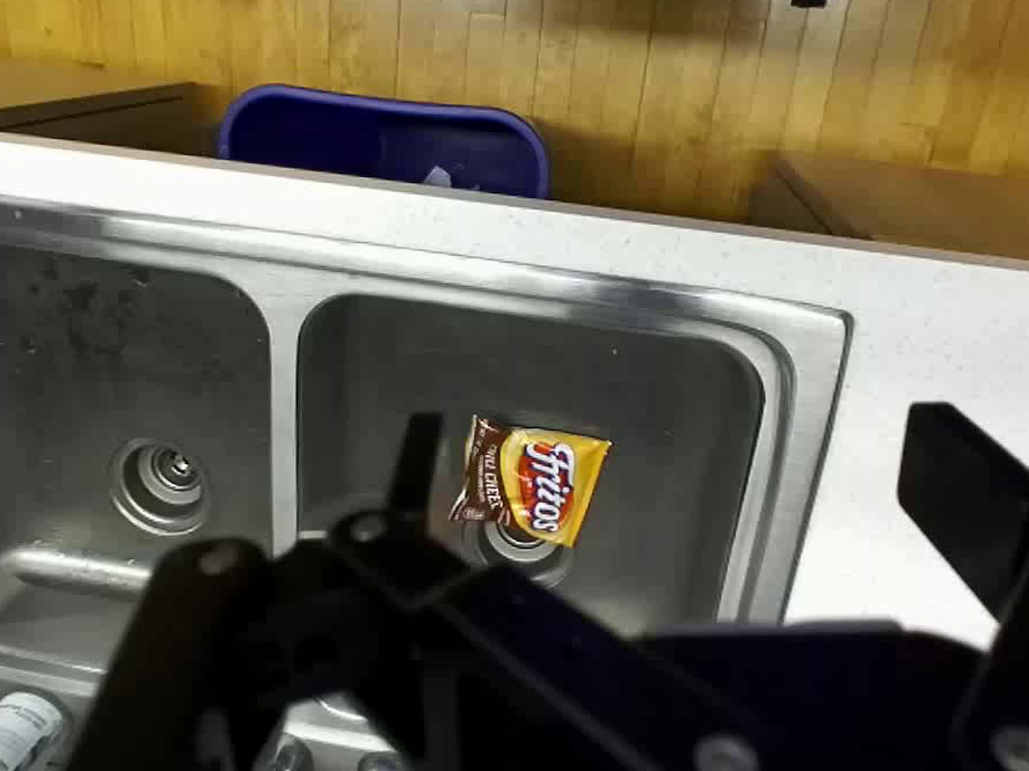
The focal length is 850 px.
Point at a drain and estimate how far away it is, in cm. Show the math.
Position in the image: (160, 477)
Edges: (112, 486), (203, 486)
Apparent span = 203 - 112 = 91 px
Real span ~ 9.1 cm
Distance from the camera = focal length * real span / apparent span = 850 * 9.1 / 91 = 85.0 cm
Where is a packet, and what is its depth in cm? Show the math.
Position in the image: (531, 465)
Edges: (466, 465), (591, 494)
Apparent span = sqrt((591 - 466)**2 + (494 - 465)**2) = 128 px
Real span ~ 12.4 cm
Distance from the camera = focal length * real span / apparent span = 850 * 12.4 / 128 = 82.3 cm
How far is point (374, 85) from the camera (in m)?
1.44
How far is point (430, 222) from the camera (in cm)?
60.8
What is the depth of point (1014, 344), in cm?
57.7
